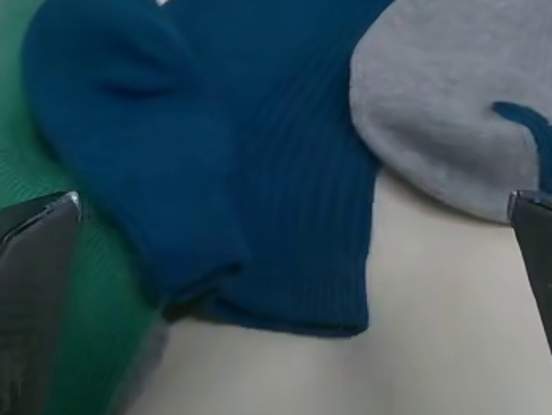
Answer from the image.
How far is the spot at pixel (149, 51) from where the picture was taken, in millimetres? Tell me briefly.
Maybe 136 mm.

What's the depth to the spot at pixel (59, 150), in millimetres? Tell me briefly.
Its depth is about 122 mm.

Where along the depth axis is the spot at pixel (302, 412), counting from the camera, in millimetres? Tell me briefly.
Close to 134 mm.

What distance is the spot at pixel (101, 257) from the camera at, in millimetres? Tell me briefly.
Depth: 115 mm.

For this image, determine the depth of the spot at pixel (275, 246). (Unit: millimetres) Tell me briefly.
It's roughly 146 mm from the lens.

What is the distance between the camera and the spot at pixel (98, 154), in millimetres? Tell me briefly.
Roughly 124 mm.

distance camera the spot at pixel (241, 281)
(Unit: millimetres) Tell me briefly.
Depth: 139 mm.

